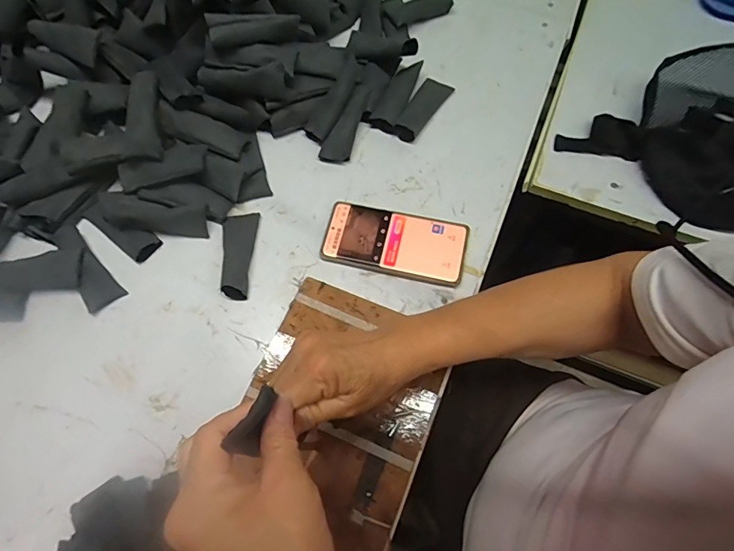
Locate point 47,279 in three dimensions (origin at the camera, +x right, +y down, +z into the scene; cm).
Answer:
(-36.3, 0.5, 48.0)

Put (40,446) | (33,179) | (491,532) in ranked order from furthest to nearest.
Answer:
(33,179) → (40,446) → (491,532)

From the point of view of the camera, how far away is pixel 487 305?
0.346 metres

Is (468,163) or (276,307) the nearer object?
(276,307)

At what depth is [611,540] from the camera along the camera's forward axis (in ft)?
0.781

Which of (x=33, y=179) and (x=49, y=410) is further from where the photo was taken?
(x=33, y=179)

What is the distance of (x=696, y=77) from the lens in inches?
20.10

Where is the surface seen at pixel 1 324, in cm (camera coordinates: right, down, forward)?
(-40.7, 5.5, 47.1)

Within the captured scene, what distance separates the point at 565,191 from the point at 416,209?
0.178 metres

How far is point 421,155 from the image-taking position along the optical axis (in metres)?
0.530

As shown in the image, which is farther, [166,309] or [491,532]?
[166,309]

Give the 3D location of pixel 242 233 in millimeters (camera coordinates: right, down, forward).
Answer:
(-146, -49, 494)

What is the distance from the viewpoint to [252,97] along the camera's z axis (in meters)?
0.518

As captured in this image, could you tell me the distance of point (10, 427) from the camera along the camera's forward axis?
42.9cm

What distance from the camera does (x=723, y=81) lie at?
0.508 metres

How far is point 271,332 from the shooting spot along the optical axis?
45.7 cm

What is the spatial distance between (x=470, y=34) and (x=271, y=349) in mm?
482

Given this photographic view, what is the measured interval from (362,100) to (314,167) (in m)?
0.104

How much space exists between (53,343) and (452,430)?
1.465 ft

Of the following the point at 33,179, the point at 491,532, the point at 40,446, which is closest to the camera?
the point at 491,532

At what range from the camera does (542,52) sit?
0.582 metres

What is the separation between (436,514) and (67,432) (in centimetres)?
38.4

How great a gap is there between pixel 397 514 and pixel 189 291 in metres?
0.317
